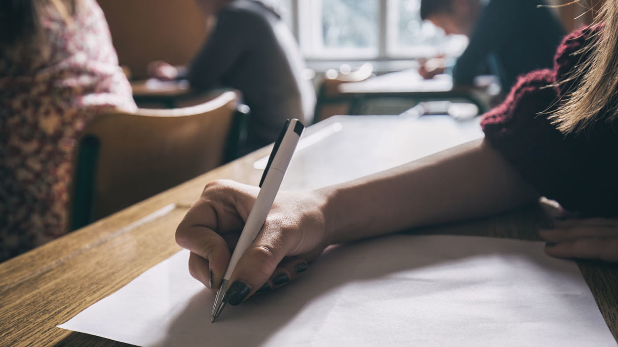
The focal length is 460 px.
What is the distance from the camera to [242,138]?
6.56 ft

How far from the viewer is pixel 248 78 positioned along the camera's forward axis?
2184 mm

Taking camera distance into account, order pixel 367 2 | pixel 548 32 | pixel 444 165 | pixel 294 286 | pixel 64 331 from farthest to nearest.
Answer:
pixel 367 2 > pixel 548 32 > pixel 444 165 > pixel 294 286 > pixel 64 331

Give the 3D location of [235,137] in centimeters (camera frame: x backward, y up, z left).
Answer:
(-117, 9, 19)

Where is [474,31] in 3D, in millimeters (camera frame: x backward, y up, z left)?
(-2191, 676, -791)

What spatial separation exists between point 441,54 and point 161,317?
3552 millimetres

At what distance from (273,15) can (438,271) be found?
198cm

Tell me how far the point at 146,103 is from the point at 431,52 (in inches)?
106

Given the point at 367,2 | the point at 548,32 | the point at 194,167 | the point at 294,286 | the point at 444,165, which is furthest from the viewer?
the point at 367,2

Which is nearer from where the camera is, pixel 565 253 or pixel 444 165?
pixel 565 253

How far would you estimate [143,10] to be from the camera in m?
4.88

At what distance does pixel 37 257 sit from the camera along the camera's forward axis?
18.1 inches

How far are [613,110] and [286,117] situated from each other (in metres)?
1.76

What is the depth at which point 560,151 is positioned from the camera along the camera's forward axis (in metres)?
0.48

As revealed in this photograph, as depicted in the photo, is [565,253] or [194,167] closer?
[565,253]

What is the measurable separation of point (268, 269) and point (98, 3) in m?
5.27

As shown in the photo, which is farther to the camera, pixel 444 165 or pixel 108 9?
pixel 108 9

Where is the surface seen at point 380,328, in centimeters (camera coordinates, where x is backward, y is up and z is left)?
(-32, -11, -5)

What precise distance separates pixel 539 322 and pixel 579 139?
229mm

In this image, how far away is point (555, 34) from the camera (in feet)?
6.20

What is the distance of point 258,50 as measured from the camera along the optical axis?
6.97 ft

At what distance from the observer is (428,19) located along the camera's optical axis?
2457mm

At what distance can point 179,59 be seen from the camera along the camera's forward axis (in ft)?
16.5
